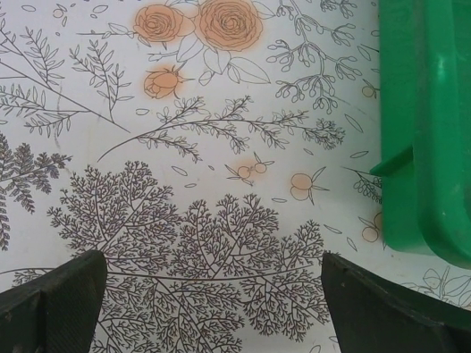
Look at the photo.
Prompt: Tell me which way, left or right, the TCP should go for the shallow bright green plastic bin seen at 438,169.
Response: right

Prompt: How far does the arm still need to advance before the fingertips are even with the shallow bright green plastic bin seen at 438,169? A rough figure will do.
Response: 1 cm

